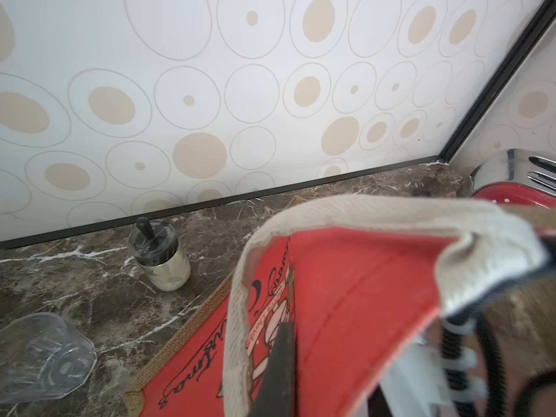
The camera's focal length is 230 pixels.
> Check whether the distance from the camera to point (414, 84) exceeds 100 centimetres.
No.
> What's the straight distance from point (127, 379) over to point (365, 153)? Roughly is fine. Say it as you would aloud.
Sixty-seven centimetres.
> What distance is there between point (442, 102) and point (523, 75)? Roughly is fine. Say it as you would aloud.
Nineteen centimetres.
